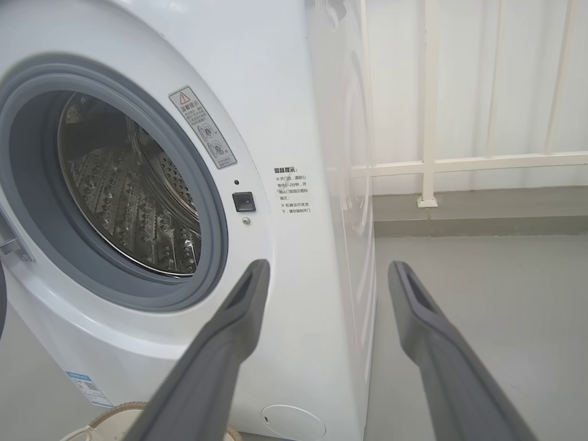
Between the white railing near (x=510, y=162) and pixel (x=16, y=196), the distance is 52.5 inches.
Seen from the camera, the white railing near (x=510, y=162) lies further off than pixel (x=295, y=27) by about 32.1 inches.
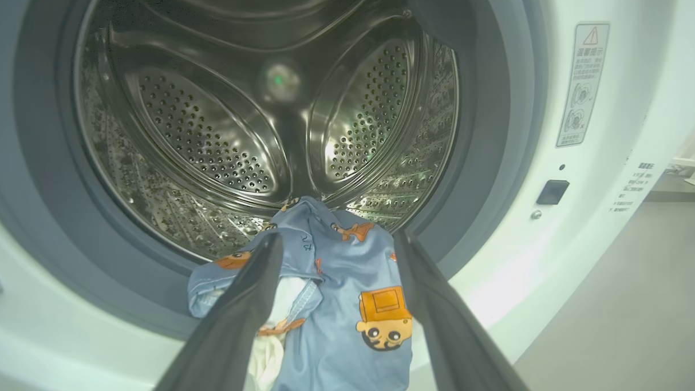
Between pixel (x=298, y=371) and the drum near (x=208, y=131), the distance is 16.4 inches.
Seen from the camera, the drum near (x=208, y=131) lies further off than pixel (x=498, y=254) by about 8.8 inches.
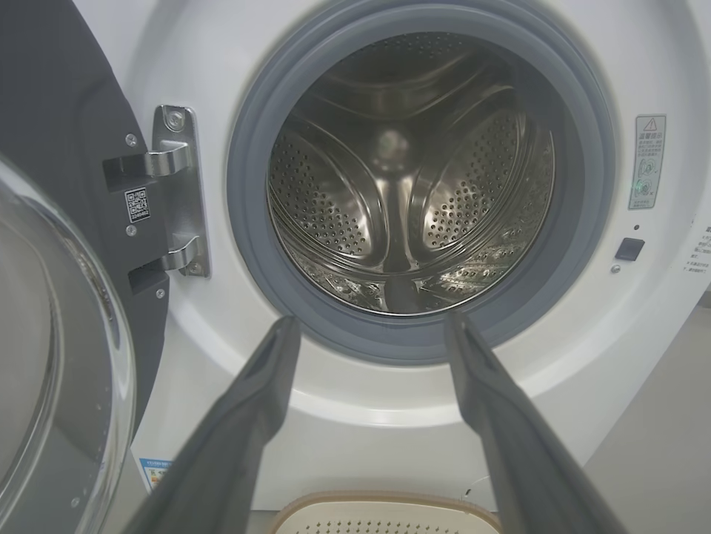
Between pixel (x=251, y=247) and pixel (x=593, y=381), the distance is 15.6 inches.
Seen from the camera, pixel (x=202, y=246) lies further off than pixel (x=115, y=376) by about 6.3 inches.
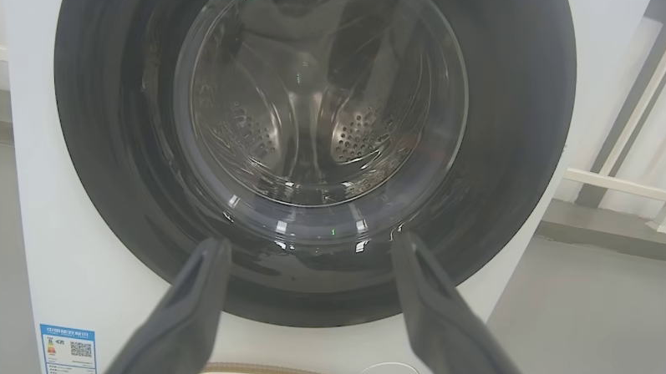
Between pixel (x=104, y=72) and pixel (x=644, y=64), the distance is 69.2 inches.
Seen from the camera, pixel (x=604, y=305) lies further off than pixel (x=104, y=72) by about 32.2 inches.
